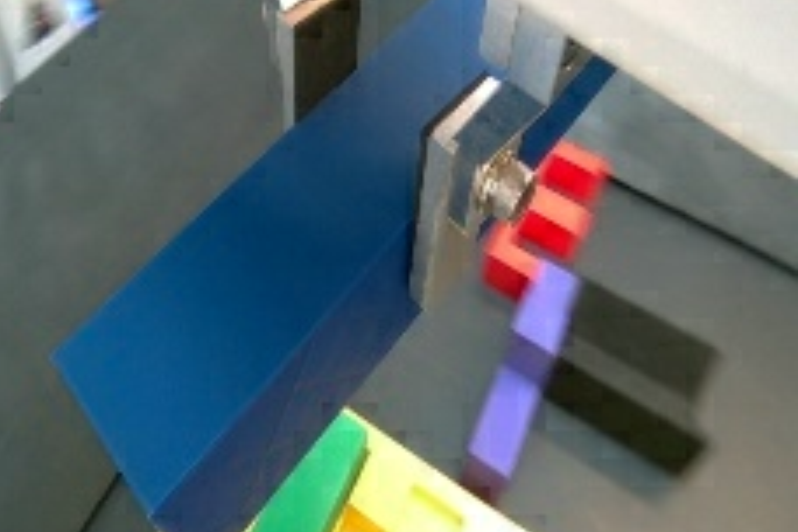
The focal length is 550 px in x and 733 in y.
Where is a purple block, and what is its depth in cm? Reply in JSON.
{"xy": [509, 407], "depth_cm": 39.2}
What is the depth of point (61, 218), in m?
0.410
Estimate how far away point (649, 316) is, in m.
0.470
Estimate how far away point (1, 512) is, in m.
0.377
